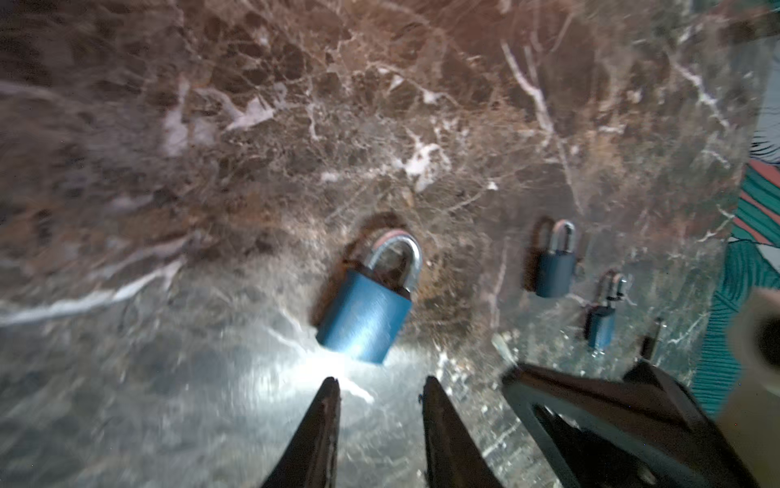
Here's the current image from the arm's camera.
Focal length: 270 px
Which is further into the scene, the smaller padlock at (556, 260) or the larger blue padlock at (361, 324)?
The smaller padlock.
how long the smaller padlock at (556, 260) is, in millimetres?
Around 63 mm, longest side.
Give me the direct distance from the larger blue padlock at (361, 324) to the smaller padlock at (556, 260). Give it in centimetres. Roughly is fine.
The distance is about 18 cm.
